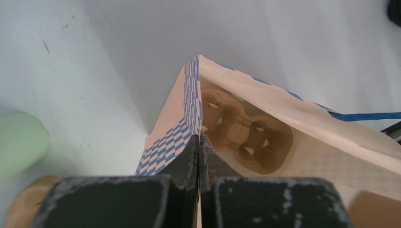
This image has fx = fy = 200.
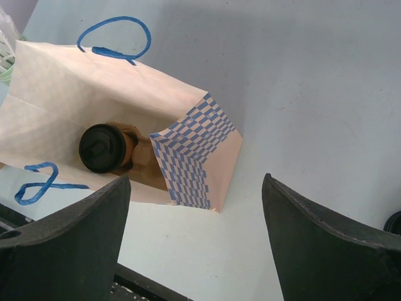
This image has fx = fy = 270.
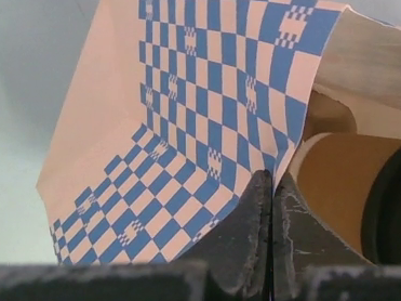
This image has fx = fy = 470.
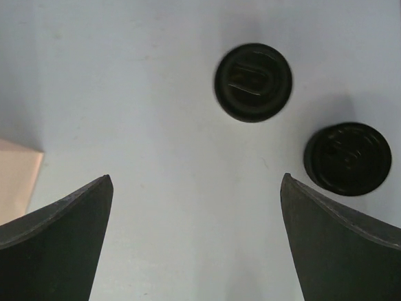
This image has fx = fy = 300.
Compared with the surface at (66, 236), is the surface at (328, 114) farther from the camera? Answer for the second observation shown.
yep
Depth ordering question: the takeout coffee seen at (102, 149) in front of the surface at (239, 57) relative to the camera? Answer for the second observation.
yep
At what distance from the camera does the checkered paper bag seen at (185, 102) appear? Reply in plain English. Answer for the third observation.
In camera coordinates, the checkered paper bag seen at (185, 102) has a depth of 19.6 centimetres.
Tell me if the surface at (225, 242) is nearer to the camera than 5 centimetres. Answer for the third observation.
nope
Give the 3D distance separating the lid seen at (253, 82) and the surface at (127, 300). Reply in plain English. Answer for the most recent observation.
The actual distance between the lid seen at (253, 82) and the surface at (127, 300) is close to 34.6 centimetres.
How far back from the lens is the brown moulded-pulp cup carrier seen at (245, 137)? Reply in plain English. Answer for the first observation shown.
Seen from the camera, the brown moulded-pulp cup carrier seen at (245, 137) lies at a depth of 37.5 centimetres.
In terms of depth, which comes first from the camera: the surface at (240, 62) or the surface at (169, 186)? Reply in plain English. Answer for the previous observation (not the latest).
Between the surface at (240, 62) and the surface at (169, 186), the one that comes first in depth is the surface at (240, 62).
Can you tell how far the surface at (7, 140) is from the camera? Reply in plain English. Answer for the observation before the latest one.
The surface at (7, 140) sits 42.4 centimetres from the camera.
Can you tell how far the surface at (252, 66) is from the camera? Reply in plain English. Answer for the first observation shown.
Relative to the camera, the surface at (252, 66) sits at a depth of 39.7 centimetres.
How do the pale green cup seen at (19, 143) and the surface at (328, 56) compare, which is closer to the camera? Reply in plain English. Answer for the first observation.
Weighing the pale green cup seen at (19, 143) against the surface at (328, 56) for camera distance, the nearer is the pale green cup seen at (19, 143).
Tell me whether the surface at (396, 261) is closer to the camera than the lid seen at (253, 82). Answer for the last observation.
yep
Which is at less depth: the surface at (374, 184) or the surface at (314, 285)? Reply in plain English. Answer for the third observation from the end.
Of the surface at (374, 184) and the surface at (314, 285), the lower depth value goes to the surface at (314, 285).
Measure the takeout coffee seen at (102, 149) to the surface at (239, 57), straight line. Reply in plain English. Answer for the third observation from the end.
The segment joining the takeout coffee seen at (102, 149) and the surface at (239, 57) has a length of 33.6 centimetres.
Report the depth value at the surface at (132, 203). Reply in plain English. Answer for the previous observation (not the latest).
The distance between the lens and the surface at (132, 203) is 22.9 centimetres.
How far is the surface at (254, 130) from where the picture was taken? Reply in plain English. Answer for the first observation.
The scene depth at the surface at (254, 130) is 37.3 centimetres.
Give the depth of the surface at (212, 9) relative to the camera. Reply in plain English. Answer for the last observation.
The camera is separated from the surface at (212, 9) by 42.6 centimetres.
